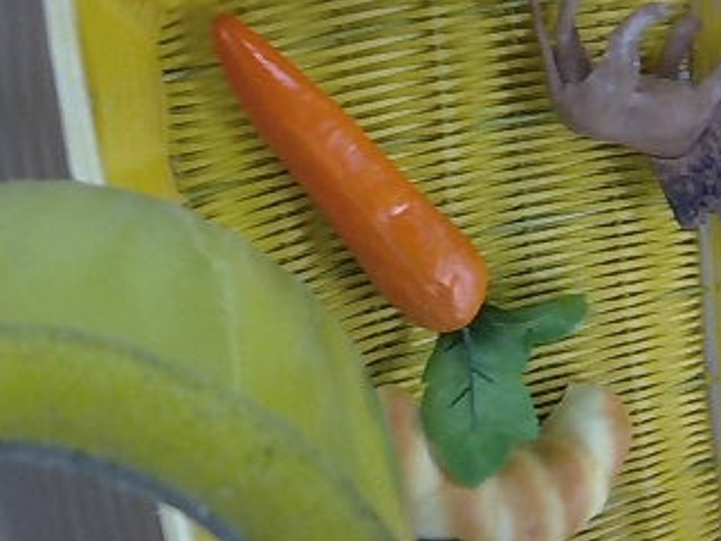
Query: In an unaltered print of this photo, which half, left or right, should you tell a friend to check for the tape?
Result: Left.
Query: From the camera's viewpoint, should the tape be moved left or right to close the sideways gap to the carrot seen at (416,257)?
Result: Right.
